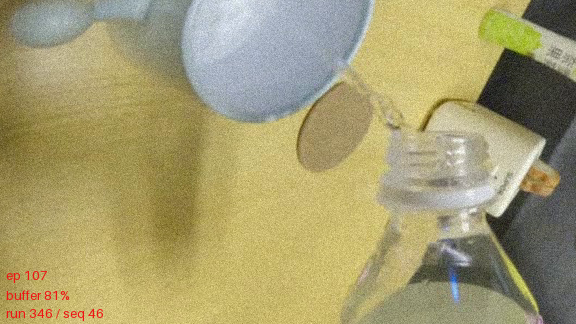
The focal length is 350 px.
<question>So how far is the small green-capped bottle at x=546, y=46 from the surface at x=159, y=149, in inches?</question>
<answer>17.1 inches.</answer>
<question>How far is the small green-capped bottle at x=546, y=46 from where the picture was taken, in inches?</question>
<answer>13.1 inches.</answer>
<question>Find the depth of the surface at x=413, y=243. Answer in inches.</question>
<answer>3.6 inches.</answer>
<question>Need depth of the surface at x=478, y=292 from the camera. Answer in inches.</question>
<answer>3.1 inches.</answer>
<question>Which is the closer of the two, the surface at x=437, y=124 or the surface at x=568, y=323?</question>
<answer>The surface at x=437, y=124.</answer>
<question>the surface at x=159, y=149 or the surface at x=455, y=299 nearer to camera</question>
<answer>The surface at x=455, y=299.</answer>
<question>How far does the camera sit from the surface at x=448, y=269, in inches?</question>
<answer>3.3 inches.</answer>
